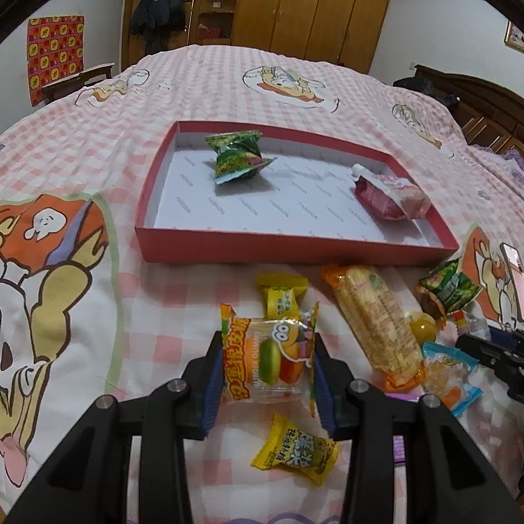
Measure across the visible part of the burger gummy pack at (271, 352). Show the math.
Actual size ≈ 3.9 cm
Opposite edges: (223, 352), (313, 352)
Apparent size = 313 − 223 = 90 px
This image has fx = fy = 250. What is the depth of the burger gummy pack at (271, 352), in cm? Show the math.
Depth = focal length × actual size / apparent size = 250 × 3.9 / 90 = 10.8 cm
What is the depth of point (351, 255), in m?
0.168
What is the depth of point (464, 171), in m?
0.551
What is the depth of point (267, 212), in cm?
20.0
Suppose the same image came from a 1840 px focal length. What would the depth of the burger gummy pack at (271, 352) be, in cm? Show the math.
Depth = focal length × actual size / apparent size = 1840 × 3.9 / 90 = 79.7 cm
